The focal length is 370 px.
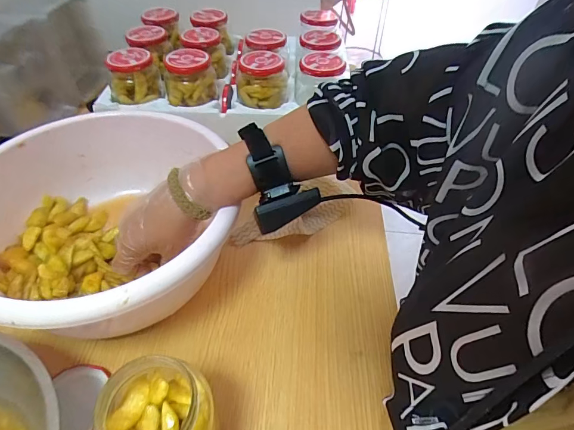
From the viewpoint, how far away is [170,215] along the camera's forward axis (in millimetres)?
359

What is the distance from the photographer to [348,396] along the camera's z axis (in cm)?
36.7

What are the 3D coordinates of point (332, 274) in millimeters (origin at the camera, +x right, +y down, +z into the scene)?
(56, 74, 466)

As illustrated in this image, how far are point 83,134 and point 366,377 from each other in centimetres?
44.8

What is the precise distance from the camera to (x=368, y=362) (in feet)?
1.288

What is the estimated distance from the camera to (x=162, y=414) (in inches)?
10.69

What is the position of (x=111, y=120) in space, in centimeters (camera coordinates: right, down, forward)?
(-22.5, -12.2, 46.8)

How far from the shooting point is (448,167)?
0.997ft

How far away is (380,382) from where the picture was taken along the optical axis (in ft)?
1.235

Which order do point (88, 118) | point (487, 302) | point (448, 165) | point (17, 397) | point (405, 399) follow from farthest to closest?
1. point (88, 118)
2. point (17, 397)
3. point (448, 165)
4. point (405, 399)
5. point (487, 302)

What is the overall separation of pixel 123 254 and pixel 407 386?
0.299 meters

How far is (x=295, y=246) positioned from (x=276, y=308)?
0.094m

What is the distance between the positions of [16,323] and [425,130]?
1.181 feet

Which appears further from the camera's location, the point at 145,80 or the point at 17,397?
the point at 145,80

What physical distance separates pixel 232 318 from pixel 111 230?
206 millimetres

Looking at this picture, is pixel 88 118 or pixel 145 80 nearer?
pixel 88 118

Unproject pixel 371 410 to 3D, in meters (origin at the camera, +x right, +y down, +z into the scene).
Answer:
(0.079, 0.184, 0.357)

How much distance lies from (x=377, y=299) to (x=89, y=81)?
0.726 metres

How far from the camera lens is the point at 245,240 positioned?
0.499 metres

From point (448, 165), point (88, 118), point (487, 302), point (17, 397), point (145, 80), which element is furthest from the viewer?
point (145, 80)

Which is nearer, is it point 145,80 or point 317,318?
point 317,318

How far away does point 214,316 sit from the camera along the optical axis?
422mm

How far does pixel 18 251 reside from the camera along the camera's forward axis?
16.77 inches
